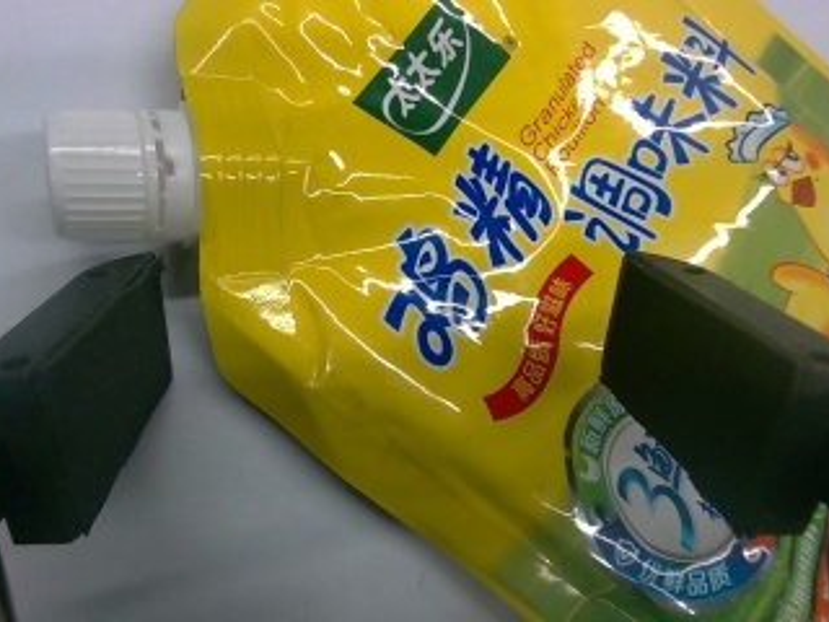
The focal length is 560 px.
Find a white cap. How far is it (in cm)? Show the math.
Location: (107, 172)
Edge pixels: (50, 181), (195, 172)
Size in pixels = sqrt((195 - 50)^2 + (181 - 172)^2) = 145 px
Real size ≈ 2.1 cm
Depth = focal length * real size / size in pixels = 560 * 2.1 / 145 = 8.1 cm
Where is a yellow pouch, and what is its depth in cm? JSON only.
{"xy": [527, 260], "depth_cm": 10.8}
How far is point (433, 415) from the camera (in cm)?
9.6
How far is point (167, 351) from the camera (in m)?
0.09
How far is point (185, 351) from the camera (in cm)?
9.8
